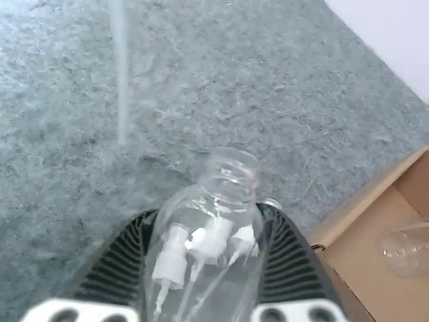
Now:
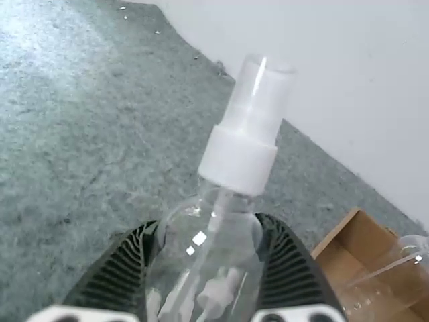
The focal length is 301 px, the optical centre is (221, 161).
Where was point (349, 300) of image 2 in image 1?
[393, 246]
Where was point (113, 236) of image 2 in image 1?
[141, 160]
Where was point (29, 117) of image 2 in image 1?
[45, 12]
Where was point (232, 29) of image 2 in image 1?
out of view
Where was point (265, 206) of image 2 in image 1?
[311, 133]
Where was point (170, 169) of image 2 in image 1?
[205, 85]
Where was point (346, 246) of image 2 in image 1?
[400, 189]
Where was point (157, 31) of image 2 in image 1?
out of view
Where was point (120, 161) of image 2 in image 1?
[149, 72]
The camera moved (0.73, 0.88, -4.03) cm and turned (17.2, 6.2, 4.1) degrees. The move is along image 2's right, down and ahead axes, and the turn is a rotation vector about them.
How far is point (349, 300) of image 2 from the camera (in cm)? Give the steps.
Match in image 1: (393, 246)
Lens distortion: small
Without the rotation = (393, 246) rotated by (-17.2, -6.2, -4.1) degrees = (381, 334)
Parallax in y = 334 − 300 = 34 px
Pixels from centre = 334 − 161 = 173 px
Depth = (focal length × move down − pixels from centre × move ahead) ÷ parallax = (301 × 0.88 − 173 × (-4.03)) ÷ 34 = (264.88 − (-697.19)) ÷ 34 = 962.07 ÷ 34 = 28.3 cm
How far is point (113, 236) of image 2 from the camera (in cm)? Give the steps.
Match in image 1: (141, 160)
Lens distortion: small
Without the rotation = (141, 160) rotated by (-17.2, -6.2, -4.1) degrees = (103, 262)
Parallax in y = 262 − 236 = 26 px
Pixels from centre = 262 − 161 = 101 px
Depth = (focal length × move down − pixels from centre × move ahead) ÷ parallax = (301 × 0.88 − 101 × (-4.03)) ÷ 26 = (264.88 − (-407.03)) ÷ 26 = 671.91 ÷ 26 = 25.8 cm
